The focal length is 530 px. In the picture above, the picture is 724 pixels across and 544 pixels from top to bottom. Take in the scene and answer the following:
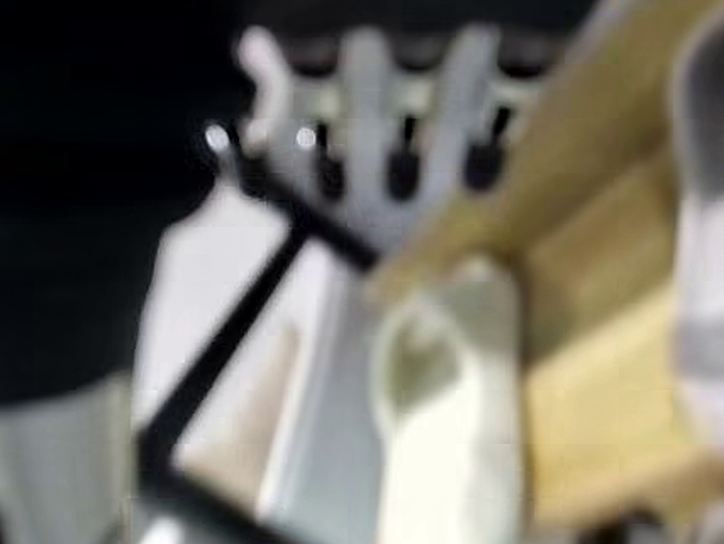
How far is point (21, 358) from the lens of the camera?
84 mm

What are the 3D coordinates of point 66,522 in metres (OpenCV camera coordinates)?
(-0.060, 0.051, 0.110)

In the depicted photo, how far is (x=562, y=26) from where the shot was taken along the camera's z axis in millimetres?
84

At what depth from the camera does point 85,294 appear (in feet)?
0.263

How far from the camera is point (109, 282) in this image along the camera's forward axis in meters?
0.081

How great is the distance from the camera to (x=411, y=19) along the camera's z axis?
0.268ft

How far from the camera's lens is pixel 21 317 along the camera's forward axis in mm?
80

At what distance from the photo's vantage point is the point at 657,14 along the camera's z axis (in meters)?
0.276

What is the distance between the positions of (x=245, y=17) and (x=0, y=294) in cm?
5.0

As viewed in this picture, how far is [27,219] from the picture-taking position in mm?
65

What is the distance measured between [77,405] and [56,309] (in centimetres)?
2.4

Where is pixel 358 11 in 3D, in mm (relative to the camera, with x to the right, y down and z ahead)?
(0, -38, 79)

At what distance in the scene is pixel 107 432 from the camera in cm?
10.3

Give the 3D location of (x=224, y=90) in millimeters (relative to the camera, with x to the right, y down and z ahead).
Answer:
(-18, -24, 71)
